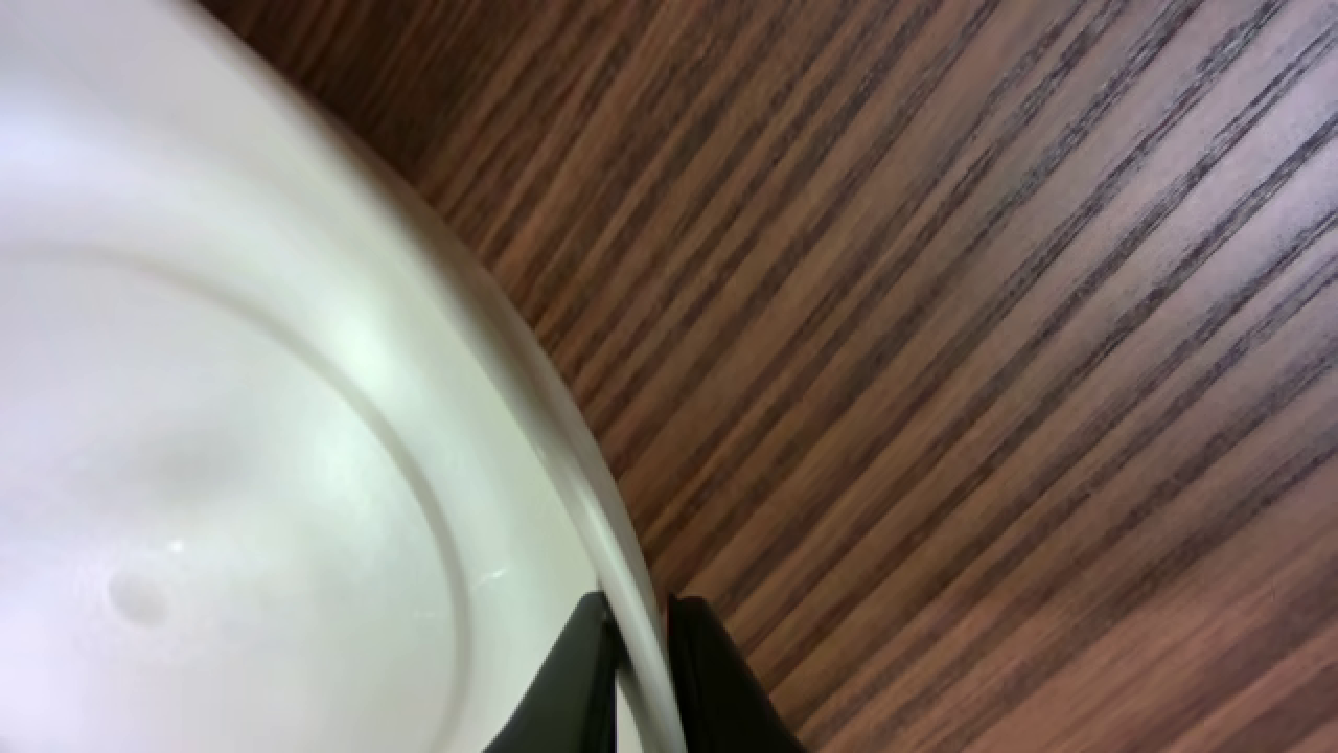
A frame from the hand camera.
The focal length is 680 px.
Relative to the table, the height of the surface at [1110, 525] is 0 in.
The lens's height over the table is 4 in.
